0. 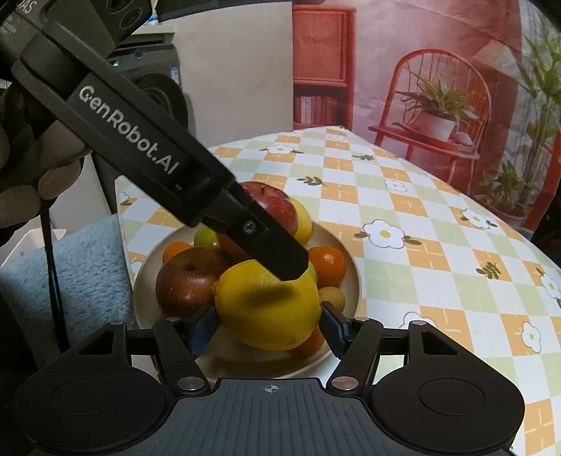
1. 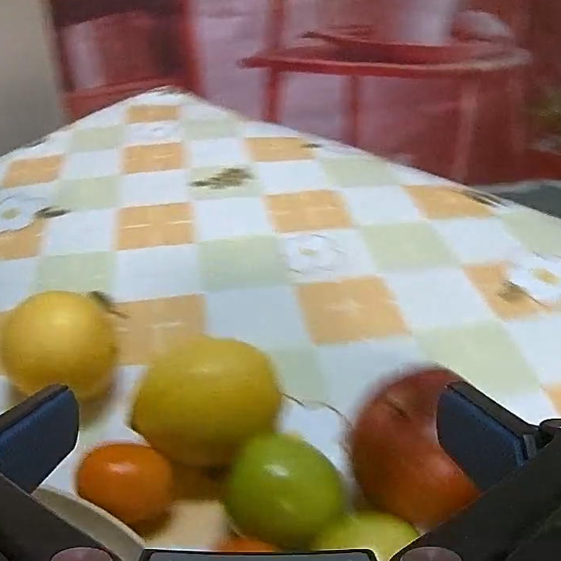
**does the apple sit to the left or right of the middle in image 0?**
Left.

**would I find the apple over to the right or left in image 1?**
Right.

